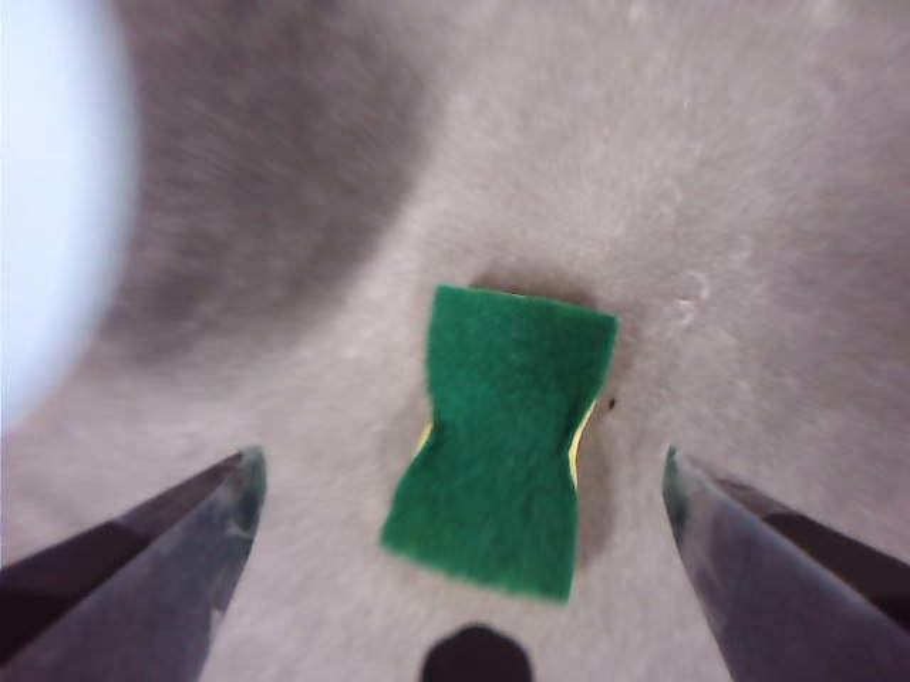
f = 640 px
the cloth at (505, 442) horizontal side vs hand - Right.
the cloth at (505, 442) depth - 23 cm.
